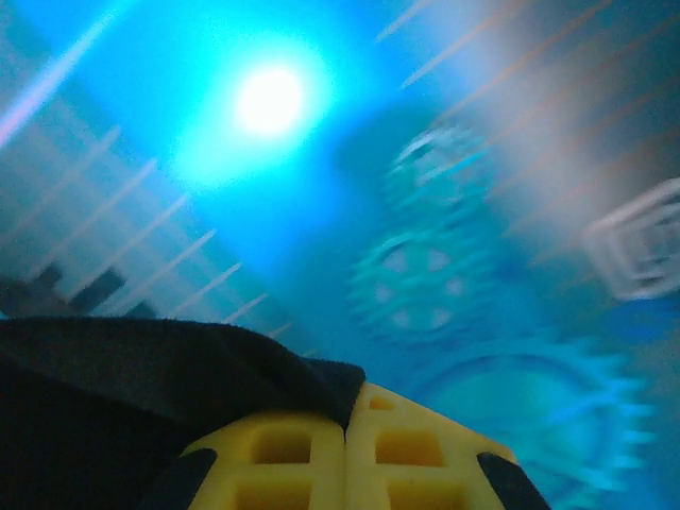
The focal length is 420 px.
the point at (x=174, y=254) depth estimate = 38 cm
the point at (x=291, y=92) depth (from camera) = 33 cm
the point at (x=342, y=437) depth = 7 cm
